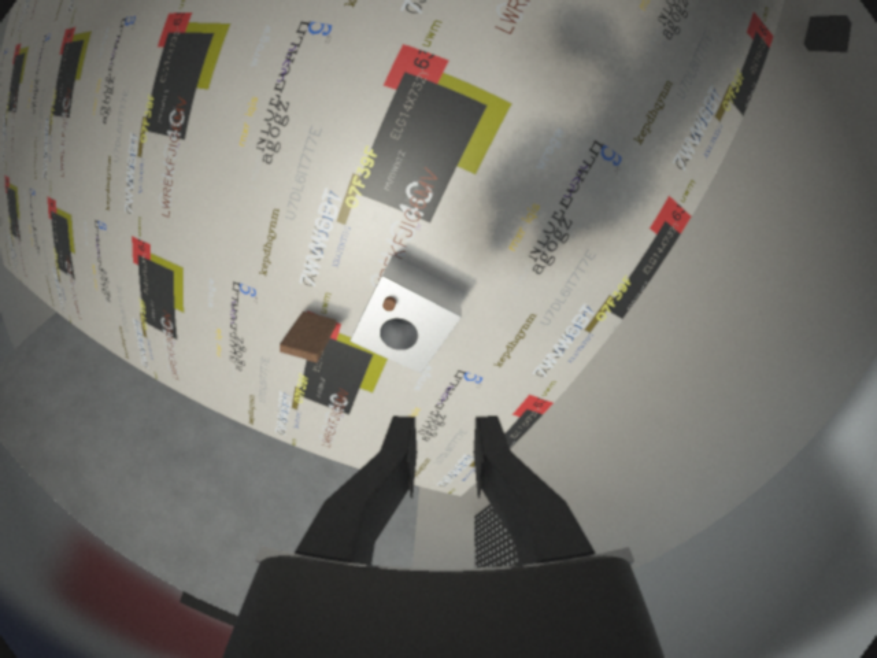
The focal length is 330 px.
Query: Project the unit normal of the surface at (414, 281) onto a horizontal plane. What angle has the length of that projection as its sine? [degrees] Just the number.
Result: 90
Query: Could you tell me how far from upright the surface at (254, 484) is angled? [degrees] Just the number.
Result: 0
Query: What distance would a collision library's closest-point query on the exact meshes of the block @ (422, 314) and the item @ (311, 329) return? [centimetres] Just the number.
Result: 3
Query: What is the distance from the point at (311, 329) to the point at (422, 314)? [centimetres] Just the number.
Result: 11
